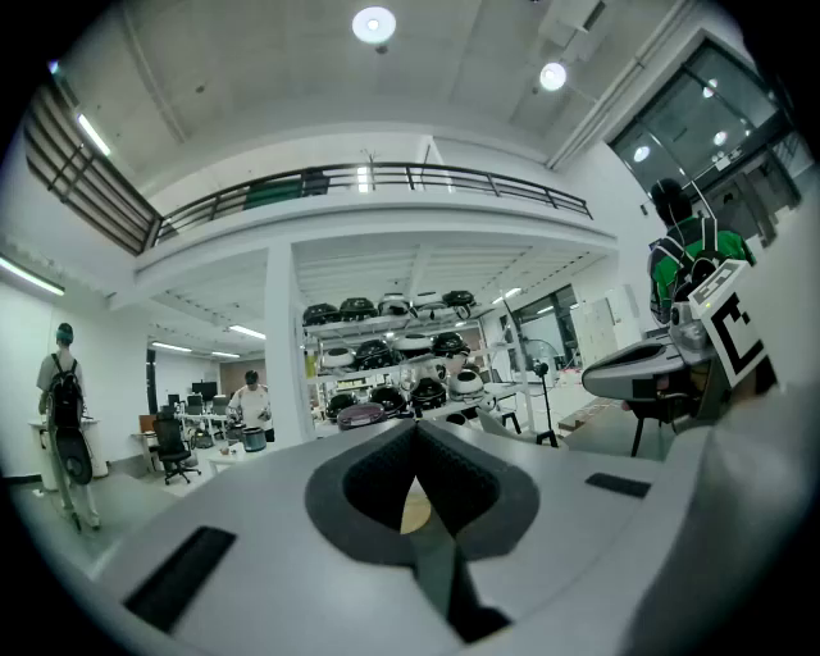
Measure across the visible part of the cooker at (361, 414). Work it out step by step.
True span: about 24.1 cm
Opposite edges: (337, 420), (385, 409)
Span in the image = sqrt((385 - 337)^2 + (420 - 409)^2) = 49 px
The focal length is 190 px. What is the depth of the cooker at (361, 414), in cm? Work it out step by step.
Distance = focal length * true span / span in the image = 190 * 24.1 / 49 = 93.4 cm
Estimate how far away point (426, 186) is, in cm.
229.4
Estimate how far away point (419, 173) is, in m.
2.20
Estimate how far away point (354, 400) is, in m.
1.71
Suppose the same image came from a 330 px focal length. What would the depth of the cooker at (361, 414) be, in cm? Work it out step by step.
Distance = focal length * true span / span in the image = 330 * 24.1 / 49 = 162.3 cm
